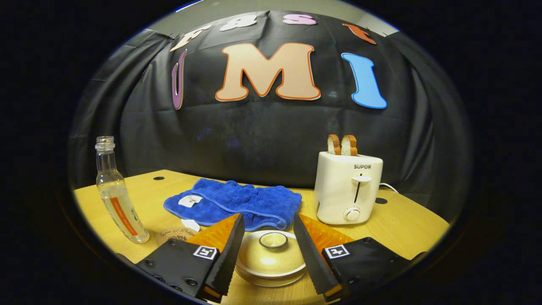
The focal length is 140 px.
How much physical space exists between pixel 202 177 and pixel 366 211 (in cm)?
61.9

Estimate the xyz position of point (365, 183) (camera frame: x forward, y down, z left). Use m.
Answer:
(0.205, 0.057, -0.176)

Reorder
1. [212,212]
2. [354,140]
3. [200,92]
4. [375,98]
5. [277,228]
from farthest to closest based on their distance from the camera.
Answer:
[200,92], [375,98], [354,140], [212,212], [277,228]

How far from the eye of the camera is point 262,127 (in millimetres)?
443

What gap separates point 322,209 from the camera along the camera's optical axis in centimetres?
25.4

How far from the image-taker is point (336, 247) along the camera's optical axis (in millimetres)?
56

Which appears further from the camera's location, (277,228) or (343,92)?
(343,92)

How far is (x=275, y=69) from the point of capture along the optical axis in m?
0.38

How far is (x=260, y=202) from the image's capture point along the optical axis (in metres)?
0.29

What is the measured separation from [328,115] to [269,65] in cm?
29.1

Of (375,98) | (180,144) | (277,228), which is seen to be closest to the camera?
(277,228)

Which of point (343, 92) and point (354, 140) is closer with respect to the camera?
point (354, 140)

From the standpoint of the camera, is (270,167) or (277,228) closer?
(277,228)

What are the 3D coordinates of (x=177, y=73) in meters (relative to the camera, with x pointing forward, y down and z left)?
(0.386, -0.434, 0.438)

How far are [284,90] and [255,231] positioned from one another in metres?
0.45

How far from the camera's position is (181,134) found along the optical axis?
49.6cm

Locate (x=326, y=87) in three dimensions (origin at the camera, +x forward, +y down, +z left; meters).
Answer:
(0.384, -0.272, -0.188)

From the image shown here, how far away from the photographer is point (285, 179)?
19.26 inches

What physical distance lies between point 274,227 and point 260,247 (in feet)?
0.42

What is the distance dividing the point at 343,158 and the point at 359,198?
0.323 ft

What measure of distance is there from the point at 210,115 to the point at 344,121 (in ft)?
1.60

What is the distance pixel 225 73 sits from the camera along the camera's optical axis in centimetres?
39.6

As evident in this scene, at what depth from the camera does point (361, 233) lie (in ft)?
0.63
